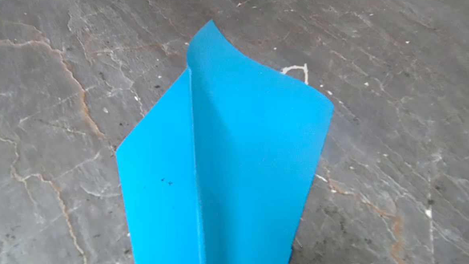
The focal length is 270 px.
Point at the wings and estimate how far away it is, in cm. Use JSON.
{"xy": [249, 163], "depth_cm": 14.7}
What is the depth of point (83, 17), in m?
0.186
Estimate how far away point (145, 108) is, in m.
0.156
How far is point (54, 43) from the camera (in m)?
0.171
